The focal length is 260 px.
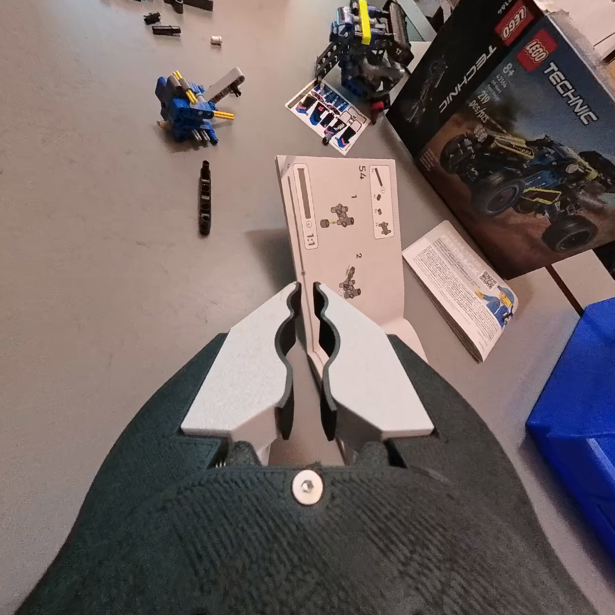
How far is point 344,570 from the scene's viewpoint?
0.040 meters

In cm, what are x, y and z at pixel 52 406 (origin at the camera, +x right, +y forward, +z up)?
(-13.1, 13.3, -5.1)

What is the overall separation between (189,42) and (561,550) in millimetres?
573

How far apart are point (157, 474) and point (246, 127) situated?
0.901ft

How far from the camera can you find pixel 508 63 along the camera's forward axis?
0.225 metres

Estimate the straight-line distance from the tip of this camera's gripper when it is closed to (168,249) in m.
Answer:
0.104

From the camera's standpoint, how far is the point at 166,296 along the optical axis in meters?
0.169

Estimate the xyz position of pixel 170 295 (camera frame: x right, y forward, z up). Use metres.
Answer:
(-0.091, 0.171, 0.008)

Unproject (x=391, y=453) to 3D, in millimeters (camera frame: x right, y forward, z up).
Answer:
(20, 60, -34)

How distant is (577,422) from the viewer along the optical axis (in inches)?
8.70

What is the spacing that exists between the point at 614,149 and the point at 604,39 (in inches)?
5.60

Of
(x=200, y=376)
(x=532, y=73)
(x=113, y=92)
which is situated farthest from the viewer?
(x=532, y=73)

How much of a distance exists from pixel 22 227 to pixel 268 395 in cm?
18.8

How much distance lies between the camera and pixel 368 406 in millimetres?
69

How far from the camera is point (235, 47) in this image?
0.866 ft

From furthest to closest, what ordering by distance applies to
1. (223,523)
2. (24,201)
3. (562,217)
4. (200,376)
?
(562,217) → (24,201) → (200,376) → (223,523)

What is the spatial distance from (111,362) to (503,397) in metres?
0.334

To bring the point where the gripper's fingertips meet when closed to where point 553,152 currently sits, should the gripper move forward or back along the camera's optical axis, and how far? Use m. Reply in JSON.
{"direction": "forward", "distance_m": 0.080}

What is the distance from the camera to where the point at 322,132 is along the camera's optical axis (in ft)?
0.907

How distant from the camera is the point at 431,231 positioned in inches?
11.56

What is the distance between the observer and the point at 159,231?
7.09 inches

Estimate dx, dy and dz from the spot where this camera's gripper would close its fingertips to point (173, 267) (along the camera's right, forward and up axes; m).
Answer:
(-0.092, 0.024, 0.013)

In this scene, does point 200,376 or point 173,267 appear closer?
point 200,376

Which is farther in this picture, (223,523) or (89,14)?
(89,14)

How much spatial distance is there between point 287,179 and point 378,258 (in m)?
0.093

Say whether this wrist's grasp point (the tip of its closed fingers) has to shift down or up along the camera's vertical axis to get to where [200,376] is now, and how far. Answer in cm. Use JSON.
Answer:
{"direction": "down", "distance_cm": 3.5}

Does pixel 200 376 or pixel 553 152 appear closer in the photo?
pixel 200 376
